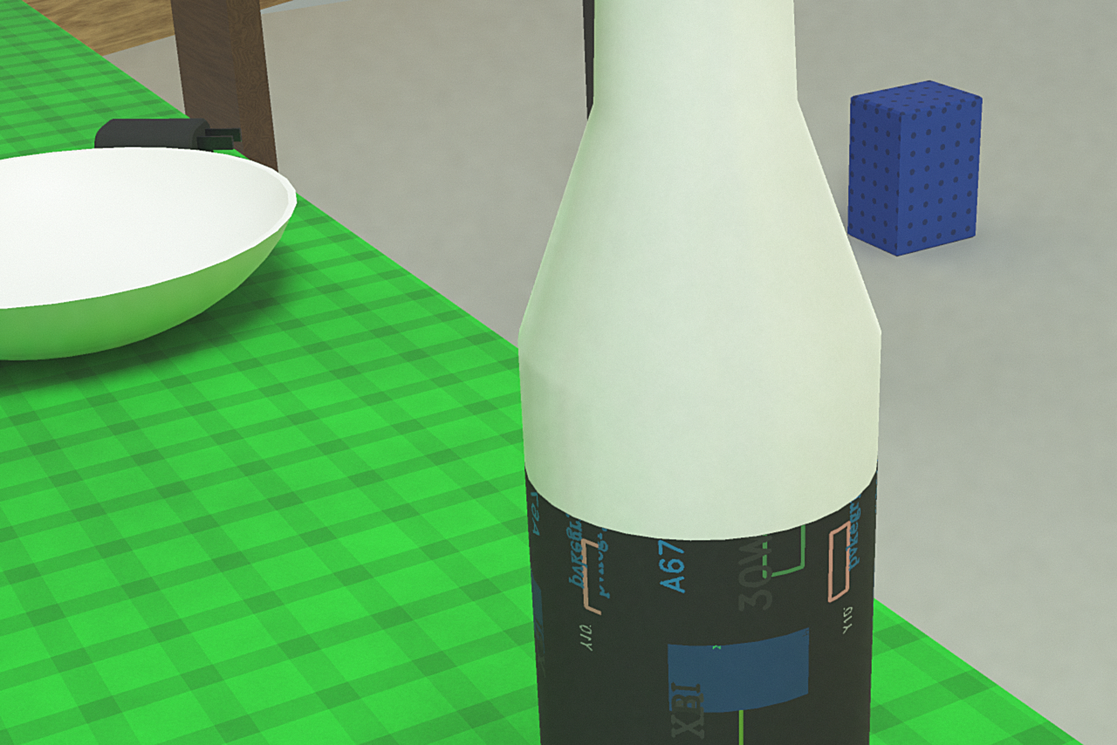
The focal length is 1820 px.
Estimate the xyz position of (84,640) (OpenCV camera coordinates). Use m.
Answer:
(-0.126, 0.071, 0.484)

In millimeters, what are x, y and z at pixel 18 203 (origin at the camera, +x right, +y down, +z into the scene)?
(-223, -70, 754)

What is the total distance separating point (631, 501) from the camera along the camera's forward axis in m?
0.28

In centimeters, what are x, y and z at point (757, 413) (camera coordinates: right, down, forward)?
(3.0, 0.6, 27.7)

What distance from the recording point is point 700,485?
281 millimetres

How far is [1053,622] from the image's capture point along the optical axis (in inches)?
83.05

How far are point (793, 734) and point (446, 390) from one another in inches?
13.05

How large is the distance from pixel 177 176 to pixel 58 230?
2.11 inches

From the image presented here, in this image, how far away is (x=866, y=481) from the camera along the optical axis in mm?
298

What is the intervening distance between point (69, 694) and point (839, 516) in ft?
0.80

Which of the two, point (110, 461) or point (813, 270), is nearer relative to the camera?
point (813, 270)

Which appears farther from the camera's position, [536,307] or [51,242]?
[51,242]

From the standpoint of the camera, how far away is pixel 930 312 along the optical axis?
297.8cm

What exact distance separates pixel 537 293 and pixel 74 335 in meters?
0.36

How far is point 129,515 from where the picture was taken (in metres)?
0.55

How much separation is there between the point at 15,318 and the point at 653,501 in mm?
379

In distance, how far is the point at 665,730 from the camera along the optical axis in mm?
301

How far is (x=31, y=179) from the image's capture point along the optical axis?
2.490ft

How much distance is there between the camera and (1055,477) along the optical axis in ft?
7.99

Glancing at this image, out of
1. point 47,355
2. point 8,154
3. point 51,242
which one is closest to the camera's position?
point 47,355

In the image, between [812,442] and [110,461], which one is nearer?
[812,442]

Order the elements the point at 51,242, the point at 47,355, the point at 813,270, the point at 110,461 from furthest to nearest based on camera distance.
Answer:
the point at 51,242
the point at 47,355
the point at 110,461
the point at 813,270

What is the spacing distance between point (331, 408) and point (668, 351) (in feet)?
1.14
